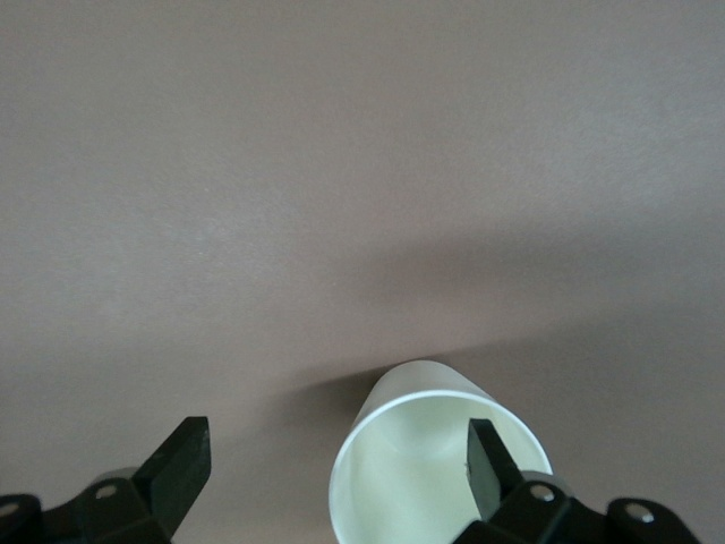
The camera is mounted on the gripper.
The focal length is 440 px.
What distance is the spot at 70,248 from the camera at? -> 22.8 cm.
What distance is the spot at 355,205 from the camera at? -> 22.6 cm.
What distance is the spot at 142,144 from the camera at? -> 22.5 cm.
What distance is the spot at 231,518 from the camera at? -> 23.6 cm.
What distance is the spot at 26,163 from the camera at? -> 22.5 cm.
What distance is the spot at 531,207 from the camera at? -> 22.6 cm.
